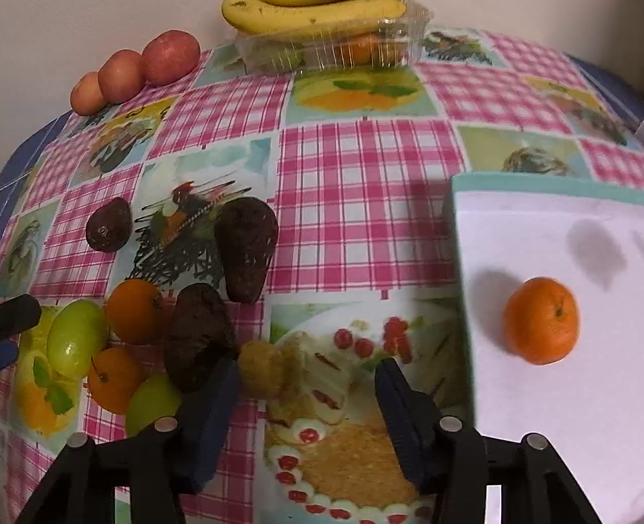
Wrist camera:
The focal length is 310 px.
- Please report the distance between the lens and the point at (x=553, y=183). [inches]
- 5.3 inches
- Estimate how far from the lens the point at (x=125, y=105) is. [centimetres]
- 31.0 centimetres
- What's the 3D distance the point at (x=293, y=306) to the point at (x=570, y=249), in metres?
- 0.165 metres
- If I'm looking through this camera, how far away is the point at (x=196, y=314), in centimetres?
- 12.9 centimetres
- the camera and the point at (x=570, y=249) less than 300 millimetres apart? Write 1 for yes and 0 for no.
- 1
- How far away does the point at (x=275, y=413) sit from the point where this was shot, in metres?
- 0.129 metres
